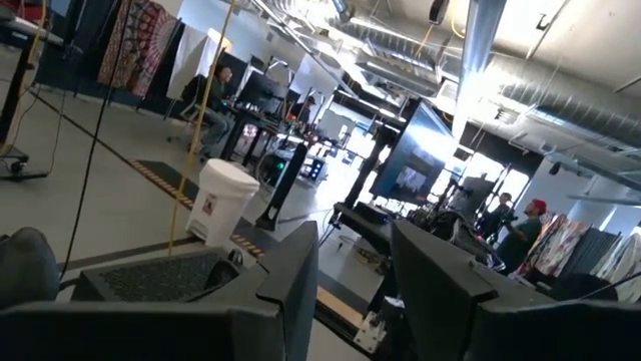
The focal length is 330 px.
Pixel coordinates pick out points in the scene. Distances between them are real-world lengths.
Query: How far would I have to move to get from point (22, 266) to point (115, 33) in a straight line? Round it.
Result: About 5.2 meters.
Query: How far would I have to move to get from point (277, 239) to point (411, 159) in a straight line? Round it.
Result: About 2.1 meters.
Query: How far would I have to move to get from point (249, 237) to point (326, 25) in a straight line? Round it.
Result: About 3.4 meters.
